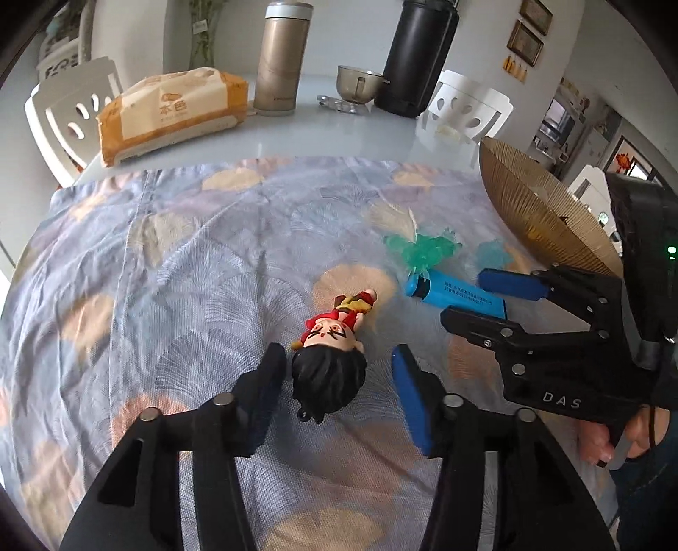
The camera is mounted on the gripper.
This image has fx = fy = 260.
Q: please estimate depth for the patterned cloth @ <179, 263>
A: I'd estimate 14.2 centimeters.
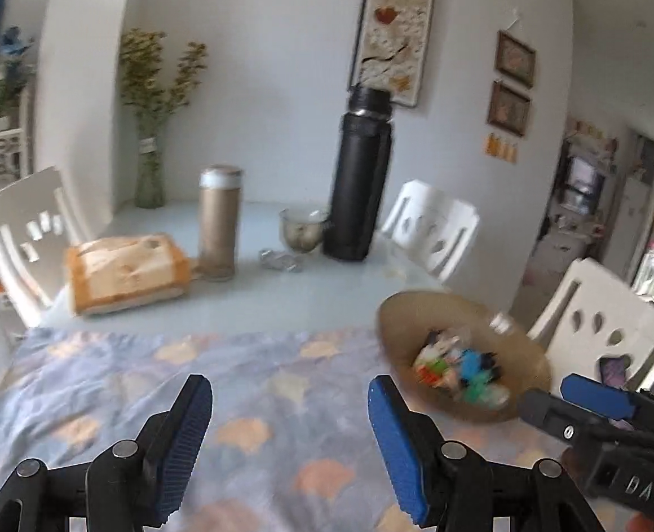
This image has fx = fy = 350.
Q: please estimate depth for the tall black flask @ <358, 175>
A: I'd estimate 70.0 centimeters.
